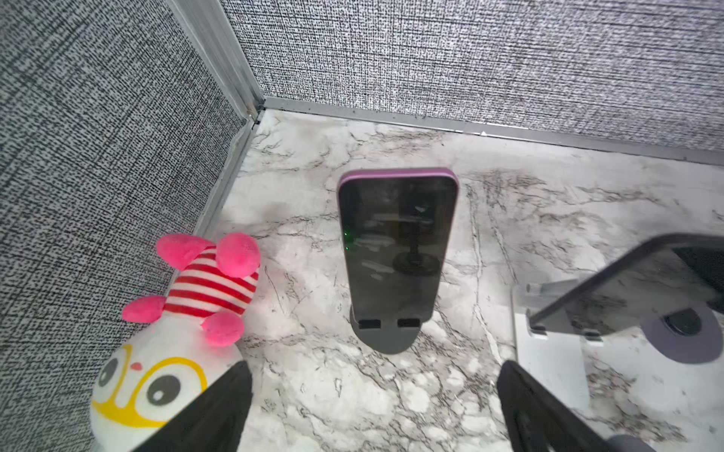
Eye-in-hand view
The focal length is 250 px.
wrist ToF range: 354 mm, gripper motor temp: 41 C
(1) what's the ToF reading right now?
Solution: The wrist ToF reads 354 mm.
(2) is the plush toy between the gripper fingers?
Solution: No, it's off to the left.
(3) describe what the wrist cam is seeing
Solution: A marble-patterned surface with textured grey panels behind and to the left, a phone propped on a stand in the middle, another dark-screened device on a white stand at right, a plush toy at lower left, and dark gripper fingers along the bottom edge.
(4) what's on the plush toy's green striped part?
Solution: The stripes are red and white, not green.
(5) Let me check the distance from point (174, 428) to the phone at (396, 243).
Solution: 131mm
